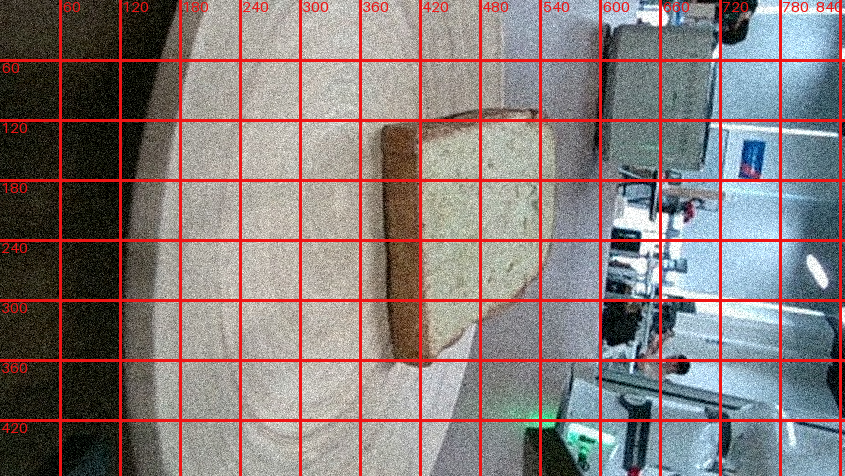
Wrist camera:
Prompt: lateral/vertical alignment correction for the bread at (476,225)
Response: right: 68mm; up: 21mm

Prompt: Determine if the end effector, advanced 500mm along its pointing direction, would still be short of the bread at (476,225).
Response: nope

